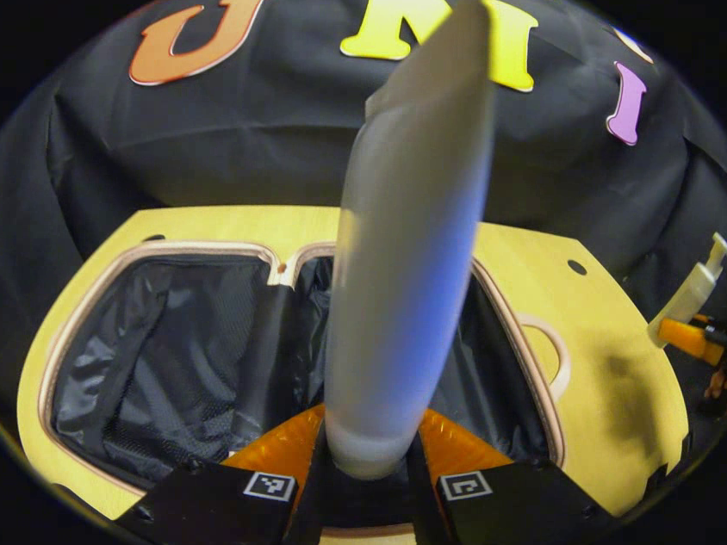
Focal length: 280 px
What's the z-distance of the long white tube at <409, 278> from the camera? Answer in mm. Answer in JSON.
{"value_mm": 68}
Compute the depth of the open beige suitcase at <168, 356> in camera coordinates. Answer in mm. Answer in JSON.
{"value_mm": 187}
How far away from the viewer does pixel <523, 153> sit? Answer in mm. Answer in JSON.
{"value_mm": 423}
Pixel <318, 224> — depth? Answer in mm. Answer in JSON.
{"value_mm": 465}
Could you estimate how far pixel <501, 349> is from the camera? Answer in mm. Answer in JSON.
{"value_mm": 216}
